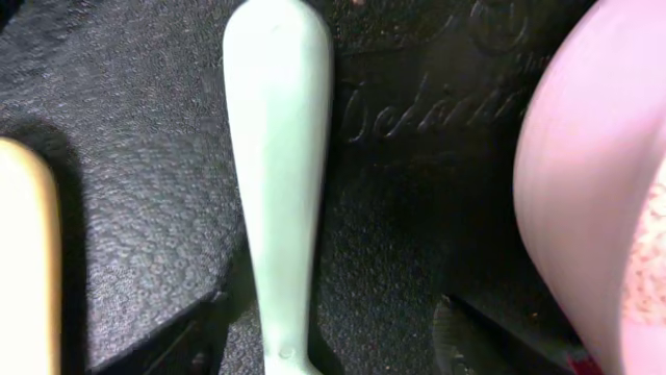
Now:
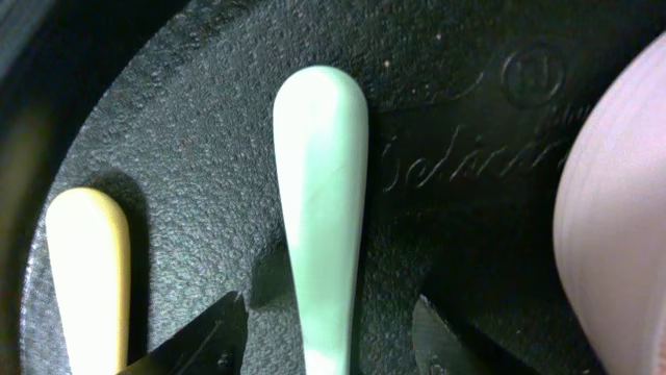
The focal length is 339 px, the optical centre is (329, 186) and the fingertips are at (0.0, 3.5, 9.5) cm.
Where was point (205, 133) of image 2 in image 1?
[148, 74]
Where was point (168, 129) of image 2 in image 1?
[100, 68]
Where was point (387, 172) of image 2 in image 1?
[353, 120]
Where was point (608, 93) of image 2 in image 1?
[567, 42]
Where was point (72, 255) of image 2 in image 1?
out of view
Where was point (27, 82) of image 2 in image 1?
out of view
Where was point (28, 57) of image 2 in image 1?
out of view
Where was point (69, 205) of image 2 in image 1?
out of view
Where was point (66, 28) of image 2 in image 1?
out of view
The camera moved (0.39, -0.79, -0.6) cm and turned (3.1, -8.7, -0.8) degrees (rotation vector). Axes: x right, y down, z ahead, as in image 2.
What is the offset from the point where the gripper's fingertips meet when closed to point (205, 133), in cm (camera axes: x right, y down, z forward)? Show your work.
Same point in image 1: (148, 74)
Lens distortion: small
Without the rotation = (148, 74) rotated by (-3.1, 8.7, 0.8) degrees = (213, 98)
Parallax in y = 98 − 133 = -35 px
Pixels from centre = 98 − 186 = -88 px
Depth = (focal length × move down − pixels from centre × move ahead) ÷ parallax = (339 × (-0.79) − (-88) × (-0.6)) ÷ (-35) = (-267.81 − 52.8) ÷ (-35) = -320.61 ÷ (-35) = 9.2 cm
Right of the camera = (x − centre x) × depth ÷ focal length = (205 − 329) × 9.2 ÷ 339 = -3.4 cm
Down from the camera = (y − centre y) × depth ÷ focal length = (133 − 186) × 9.2 ÷ 339 = -1.4 cm
From the fingertips = (right, down, depth) − fingertips = (-3.4, -1.4, 9.2) − (0.0, 3.5, 9.5) = (-3.4, -4.9, -0.3) cm
If I closed now, would that point be between the fingertips? no
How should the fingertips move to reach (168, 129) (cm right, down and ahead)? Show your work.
Same point in image 1: (100, 68)
Lens distortion: small
Without the rotation = (100, 68) rotated by (-3.1, 8.7, 0.8) degrees = (173, 94)
Parallax in y = 94 − 129 = -35 px
Pixels from centre = 94 − 186 = -92 px
Depth = (focal length × move down − pixels from centre × move ahead) ÷ parallax = (339 × (-0.79) − (-92) × (-0.6)) ÷ (-35) = (-267.81 − 55.2) ÷ (-35) = -323.01 ÷ (-35) = 9.2 cm
Right of the camera = (x − centre x) × depth ÷ focal length = (168 − 329) × 9.2 ÷ 339 = -4.4 cm
Down from the camera = (y − centre y) × depth ÷ focal length = (129 − 186) × 9.2 ÷ 339 = -1.5 cm
From the fingertips = (right, down, depth) − fingertips = (-4.4, -1.5, 9.2) − (0.0, 3.5, 9.5) = (-4.4, -5.0, -0.3) cm
If I closed now, would that point be between the fingertips? no
